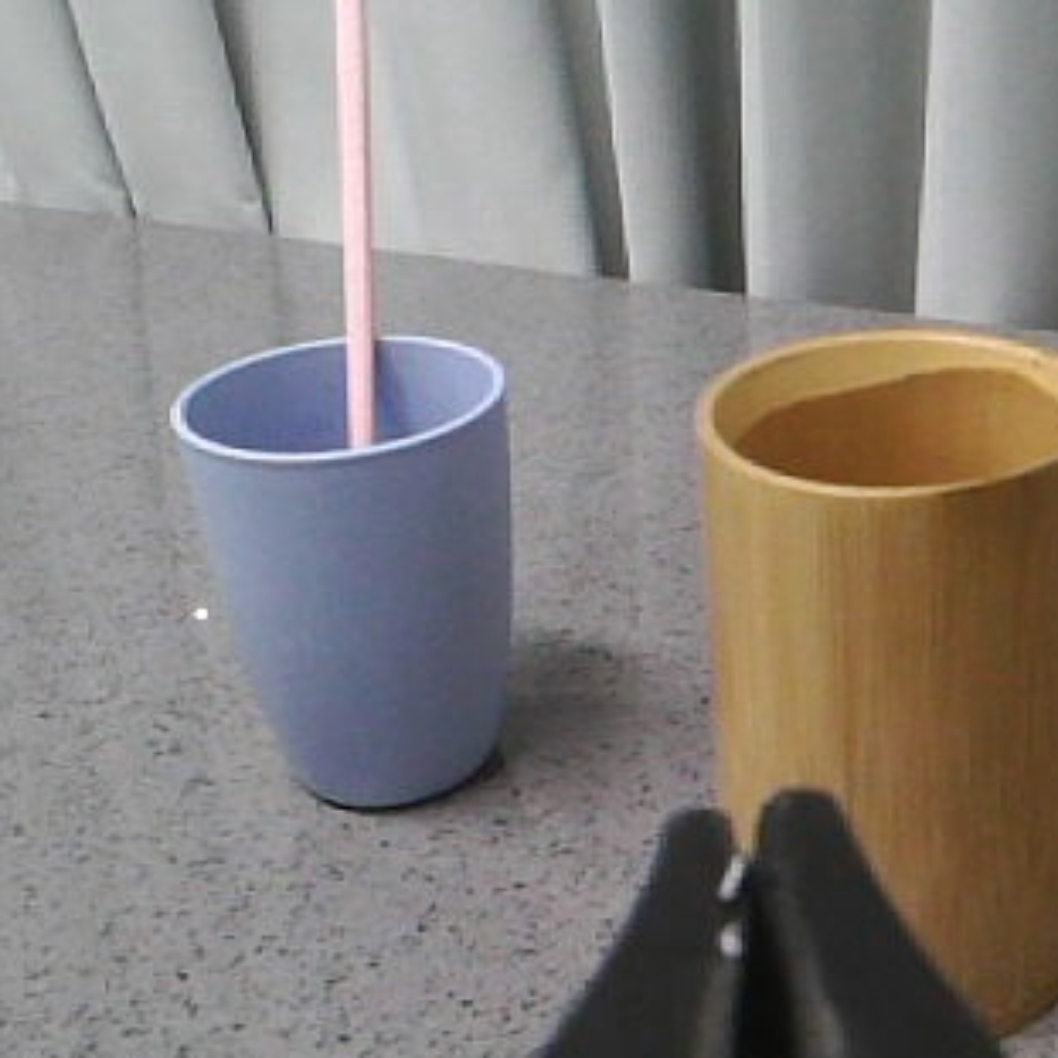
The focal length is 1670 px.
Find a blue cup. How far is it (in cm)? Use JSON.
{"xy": [362, 559], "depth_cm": 38.3}
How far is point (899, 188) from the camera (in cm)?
77.4
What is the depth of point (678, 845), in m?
0.105
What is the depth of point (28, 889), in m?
0.405
